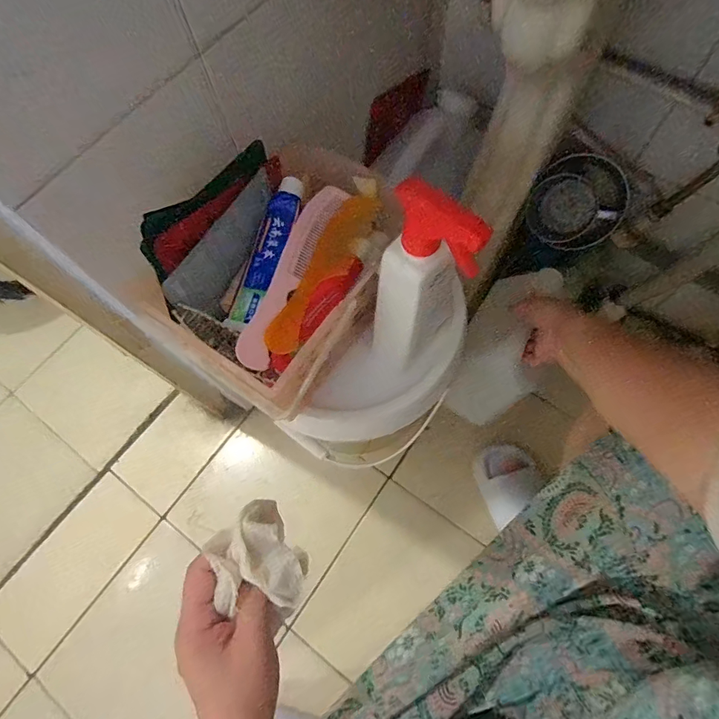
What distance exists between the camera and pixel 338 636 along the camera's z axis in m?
0.696

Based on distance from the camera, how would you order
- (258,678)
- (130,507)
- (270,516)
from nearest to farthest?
(258,678)
(270,516)
(130,507)

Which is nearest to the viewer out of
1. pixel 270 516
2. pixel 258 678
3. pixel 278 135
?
pixel 258 678

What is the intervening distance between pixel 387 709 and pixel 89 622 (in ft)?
2.171

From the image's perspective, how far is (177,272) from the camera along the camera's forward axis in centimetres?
36.8

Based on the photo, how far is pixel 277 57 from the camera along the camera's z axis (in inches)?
23.87

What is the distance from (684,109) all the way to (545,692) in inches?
27.24

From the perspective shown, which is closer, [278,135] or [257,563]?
[257,563]

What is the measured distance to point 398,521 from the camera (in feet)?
2.533

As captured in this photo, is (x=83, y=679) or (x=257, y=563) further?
(x=83, y=679)

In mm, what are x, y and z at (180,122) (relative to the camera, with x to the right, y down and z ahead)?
(-191, -253, 443)

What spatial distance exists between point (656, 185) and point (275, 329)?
0.634 metres

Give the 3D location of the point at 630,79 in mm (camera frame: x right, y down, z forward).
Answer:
(372, -384, 569)

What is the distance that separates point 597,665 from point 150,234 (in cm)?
50.7

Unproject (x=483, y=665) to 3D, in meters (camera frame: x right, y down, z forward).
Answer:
(0.103, 0.256, 0.347)

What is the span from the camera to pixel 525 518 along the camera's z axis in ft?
1.266

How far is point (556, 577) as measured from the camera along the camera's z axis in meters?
0.342

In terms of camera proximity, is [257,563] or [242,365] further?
[242,365]

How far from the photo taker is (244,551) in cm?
27.5

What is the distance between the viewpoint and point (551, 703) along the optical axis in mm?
342

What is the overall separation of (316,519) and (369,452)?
0.159m

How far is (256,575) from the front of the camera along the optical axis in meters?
0.272

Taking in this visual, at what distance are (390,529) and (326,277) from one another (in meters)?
0.541
